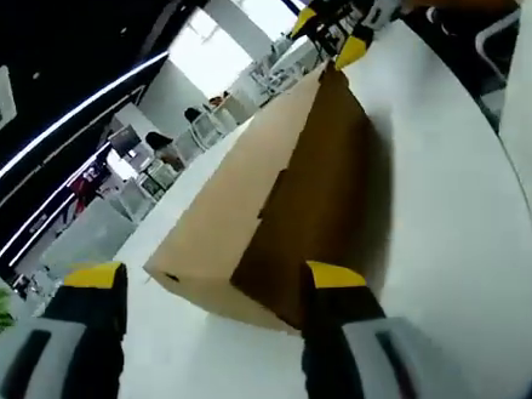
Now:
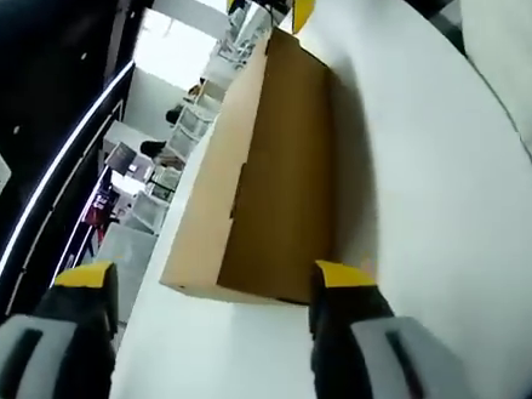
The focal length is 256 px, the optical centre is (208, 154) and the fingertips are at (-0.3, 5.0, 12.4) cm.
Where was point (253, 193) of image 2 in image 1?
[283, 202]
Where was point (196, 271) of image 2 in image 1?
[198, 266]
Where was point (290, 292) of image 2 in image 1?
[287, 309]
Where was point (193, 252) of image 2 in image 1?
[196, 246]
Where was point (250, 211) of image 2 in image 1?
[276, 218]
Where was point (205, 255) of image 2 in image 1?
[216, 249]
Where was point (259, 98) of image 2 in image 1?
[306, 121]
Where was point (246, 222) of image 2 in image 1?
[271, 227]
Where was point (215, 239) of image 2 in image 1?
[234, 235]
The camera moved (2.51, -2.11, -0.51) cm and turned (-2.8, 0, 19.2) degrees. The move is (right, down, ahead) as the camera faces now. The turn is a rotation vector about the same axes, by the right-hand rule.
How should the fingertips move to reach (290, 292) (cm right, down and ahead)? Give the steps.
Same point in image 1: (287, 309)
Lens distortion: too large to triangulate
Depth ≈ 14.3 cm
Right of the camera ≈ 5.3 cm
Down from the camera ≈ 9.0 cm
From the fingertips = (right, down, depth) - fingertips = (5.3, 9.0, 14.3) - (-0.3, 5.0, 12.4) = (5.6, 4.0, 1.9) cm
Between the fingers? no
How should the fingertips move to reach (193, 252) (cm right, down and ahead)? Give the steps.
Same point in image 1: (196, 246)
Lens distortion: too large to triangulate
Depth ≈ 18.8 cm
Right of the camera ≈ -1.2 cm
Down from the camera ≈ 7.6 cm
From the fingertips = (right, down, depth) - fingertips = (-1.2, 7.6, 18.8) - (-0.3, 5.0, 12.4) = (-0.9, 2.6, 6.4) cm
Between the fingers? no
